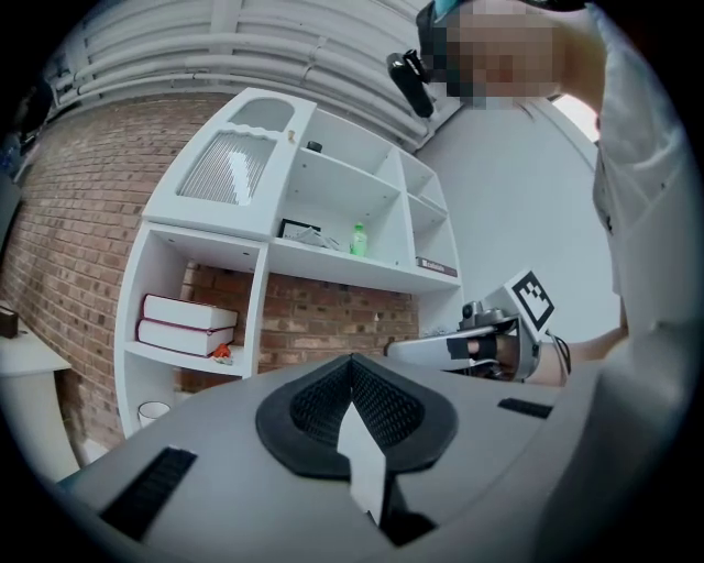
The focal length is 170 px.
distance between the surface at (448, 158) and the surface at (205, 269): 1686 mm
nearer to lens (the surface at (205, 269) / the surface at (448, 158)): The surface at (205, 269)
lens-to-surface at (277, 267) distance: 482 mm
the surface at (264, 130) distance from lens: 355 mm
the surface at (495, 264) ↔ the surface at (310, 388) distance: 1029 mm
